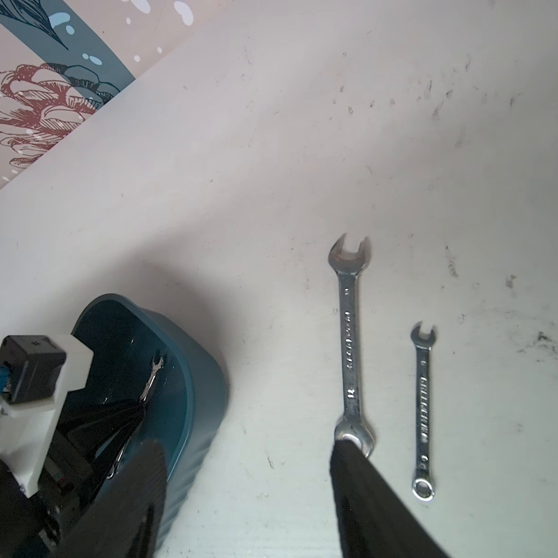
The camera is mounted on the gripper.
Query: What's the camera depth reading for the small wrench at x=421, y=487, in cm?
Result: 19.6 cm
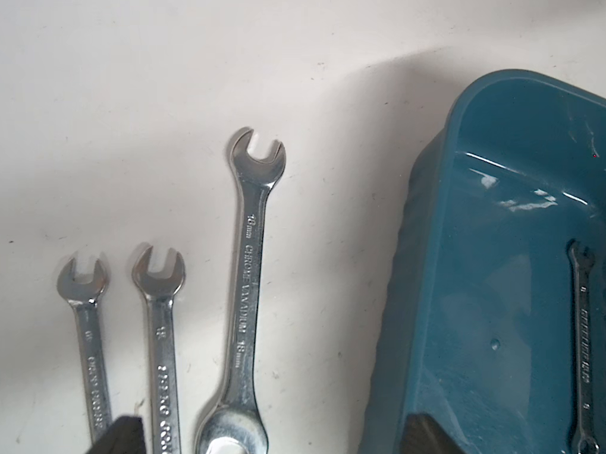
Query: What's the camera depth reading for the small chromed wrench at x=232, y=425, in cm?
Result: 19.8 cm
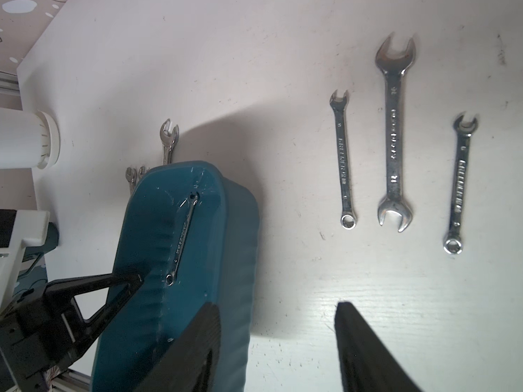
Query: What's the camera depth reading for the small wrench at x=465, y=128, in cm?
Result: 17.8 cm
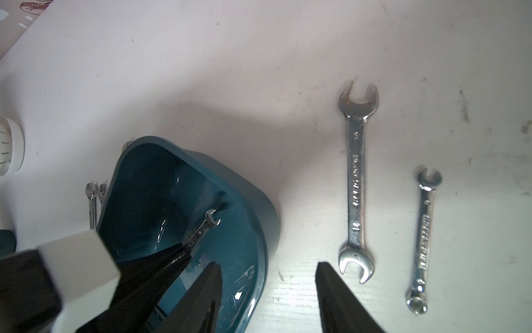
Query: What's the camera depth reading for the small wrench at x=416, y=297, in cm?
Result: 13.8 cm
